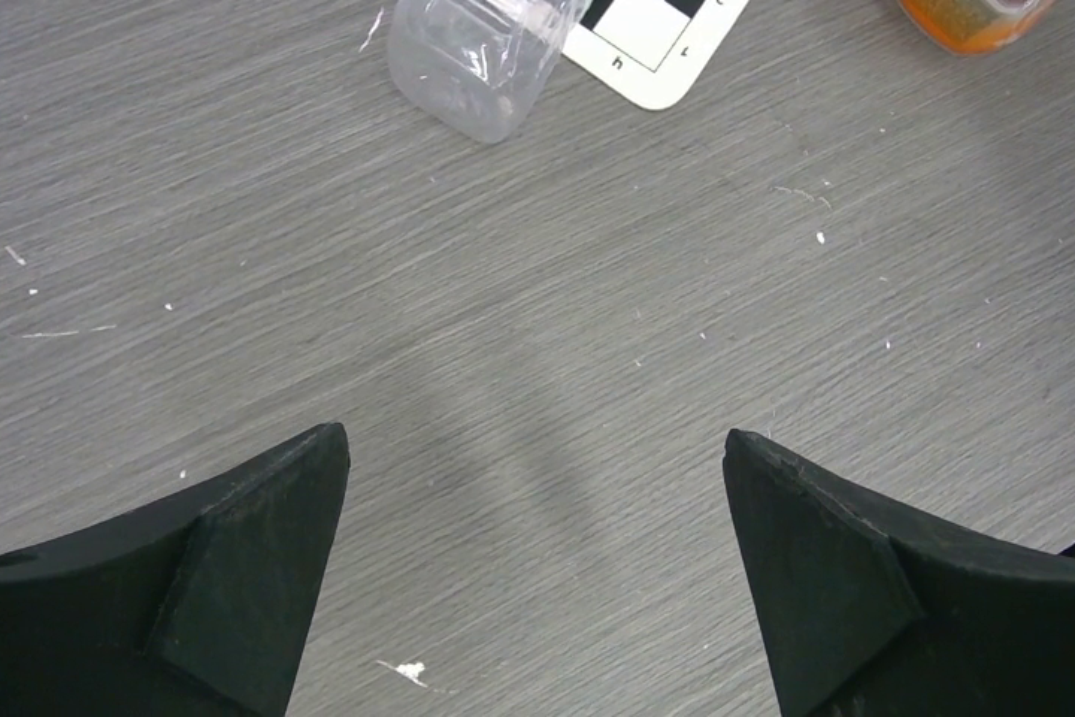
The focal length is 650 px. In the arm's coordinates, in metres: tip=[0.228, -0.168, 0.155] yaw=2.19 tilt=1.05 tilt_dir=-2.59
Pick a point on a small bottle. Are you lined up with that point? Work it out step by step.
Small bottle: pixel (472, 48)
Going straight down, the gripper lands at: (499, 456)
Offset right in the image ≈ -0.015 m
Offset up in the image ≈ 0.155 m
Image right, in the arm's axes = (cos(yaw), sin(yaw)) = (cos(2.19), sin(2.19)) = (-0.580, 0.814)
Image up, in the arm's axes = (-sin(yaw), cos(yaw)) = (-0.814, -0.580)
Move = offset right × image right + offset up × image up = -0.015 × (-0.580, 0.814) + 0.155 × (-0.814, -0.580) = (-0.117, -0.102) m
Goal = tip + move = (0.228, -0.168) + (-0.117, -0.102) = (0.111, -0.270) m
Distance to move = √((-0.117)² + (-0.102)²) = 0.155 m
Lined up (within 0.02 m)? 0.155 ≥ 0.02, so no
